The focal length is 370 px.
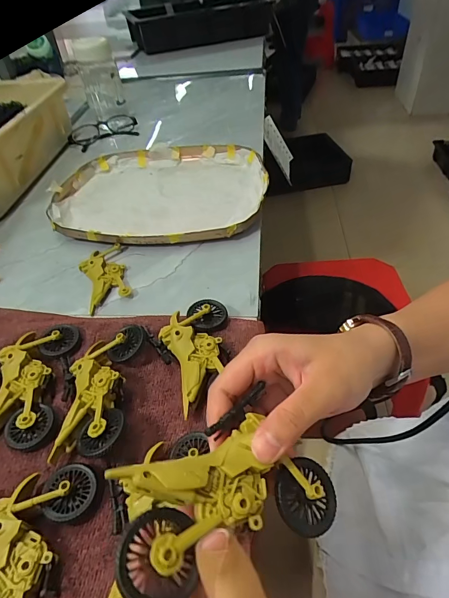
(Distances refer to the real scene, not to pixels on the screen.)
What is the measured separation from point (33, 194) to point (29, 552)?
48.9 centimetres

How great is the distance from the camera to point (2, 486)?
26.5 cm

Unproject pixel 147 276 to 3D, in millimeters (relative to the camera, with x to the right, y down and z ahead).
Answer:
(-88, -26, 423)

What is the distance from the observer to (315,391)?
0.198m

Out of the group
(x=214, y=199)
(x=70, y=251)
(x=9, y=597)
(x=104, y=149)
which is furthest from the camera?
(x=104, y=149)

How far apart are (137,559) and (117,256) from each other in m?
0.348

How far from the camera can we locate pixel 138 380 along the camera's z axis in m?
0.319

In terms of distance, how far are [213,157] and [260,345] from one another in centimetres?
45.1

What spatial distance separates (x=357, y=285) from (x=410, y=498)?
43.9cm

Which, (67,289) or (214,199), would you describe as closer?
(67,289)

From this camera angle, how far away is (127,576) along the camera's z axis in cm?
15.4

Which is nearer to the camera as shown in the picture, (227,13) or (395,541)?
(395,541)

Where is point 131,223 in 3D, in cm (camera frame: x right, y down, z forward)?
(-12.1, -9.9, 48.4)

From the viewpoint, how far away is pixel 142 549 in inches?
6.37

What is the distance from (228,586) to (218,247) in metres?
0.367

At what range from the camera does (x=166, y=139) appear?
68.0 cm

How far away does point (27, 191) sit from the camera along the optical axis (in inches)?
22.12

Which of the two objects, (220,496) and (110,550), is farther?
(110,550)

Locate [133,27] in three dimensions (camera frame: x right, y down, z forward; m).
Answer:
(-0.251, -0.750, 1.023)

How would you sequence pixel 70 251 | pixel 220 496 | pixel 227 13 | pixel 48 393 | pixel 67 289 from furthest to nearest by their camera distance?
pixel 227 13 > pixel 70 251 > pixel 67 289 > pixel 48 393 > pixel 220 496

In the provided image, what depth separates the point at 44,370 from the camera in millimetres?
317

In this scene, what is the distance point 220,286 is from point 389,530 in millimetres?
283

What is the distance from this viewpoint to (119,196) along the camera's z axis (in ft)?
1.742
